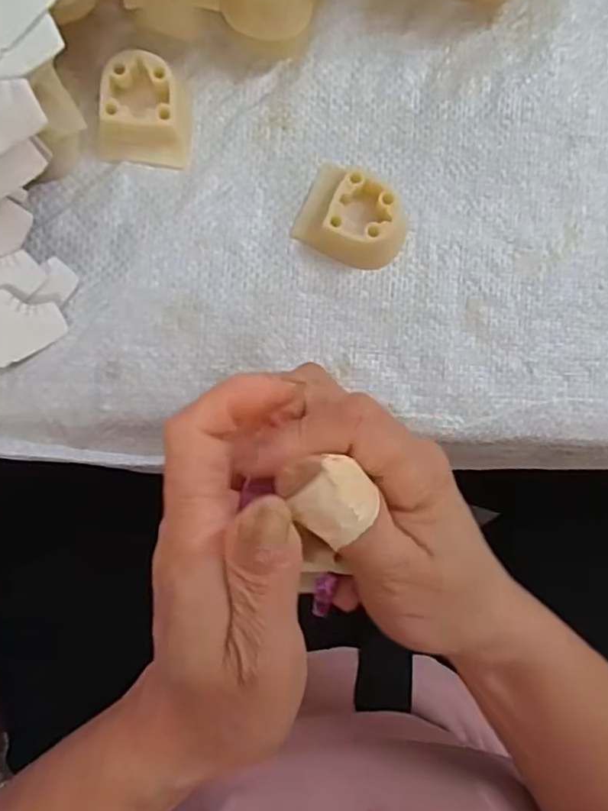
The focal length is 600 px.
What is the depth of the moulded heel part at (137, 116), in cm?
25.4
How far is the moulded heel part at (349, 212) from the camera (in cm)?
26.3
